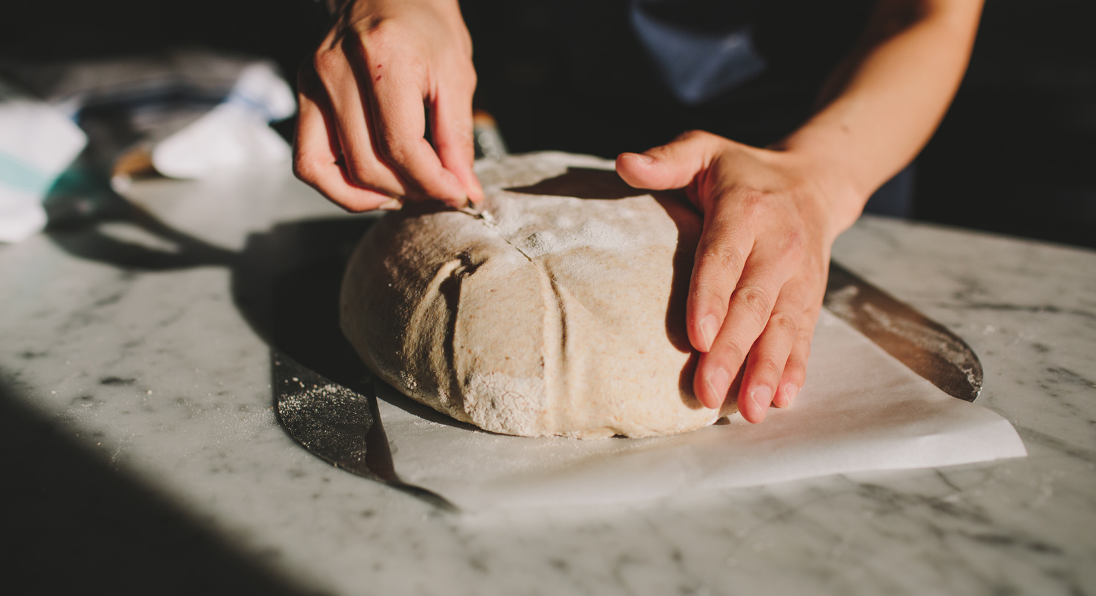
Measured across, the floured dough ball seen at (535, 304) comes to 19.0 cm.
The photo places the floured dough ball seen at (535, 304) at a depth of 37.1 cm.
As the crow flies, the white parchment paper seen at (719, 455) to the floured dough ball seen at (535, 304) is 12.3 cm.
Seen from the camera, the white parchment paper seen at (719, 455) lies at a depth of 35.1 cm.
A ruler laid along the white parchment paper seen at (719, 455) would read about 31.3 cm.
